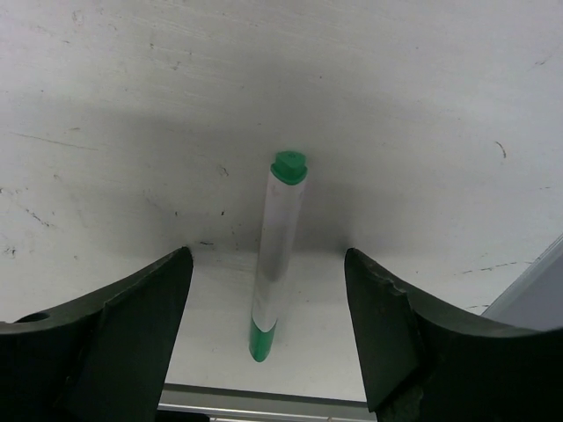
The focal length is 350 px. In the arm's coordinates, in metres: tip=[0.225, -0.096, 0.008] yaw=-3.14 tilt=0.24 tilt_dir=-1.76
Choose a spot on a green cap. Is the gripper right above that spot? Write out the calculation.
Green cap: at (290, 169)
Going straight down, the gripper lands at: (267, 254)
Error right in the picture: about 0.008 m
Error up in the picture: about 0.047 m
Picture right, in the arm's axes = (cos(yaw), sin(yaw)) = (cos(-3.14), sin(-3.14)) = (-1.000, -0.002)
Picture up, in the arm's axes = (-sin(yaw), cos(yaw)) = (0.002, -1.000)
Move = error right * picture right + error up * picture up = 0.008 * (-1.000, -0.002) + 0.047 * (0.002, -1.000) = (-0.008, -0.047) m
Goal = tip + move = (0.225, -0.096) + (-0.008, -0.047) = (0.217, -0.143) m
Length of the move = sqrt((-0.008)^2 + (-0.047)^2) = 0.048 m
Lined up (within 0.02 m)? 0.048 >= 0.02, so no
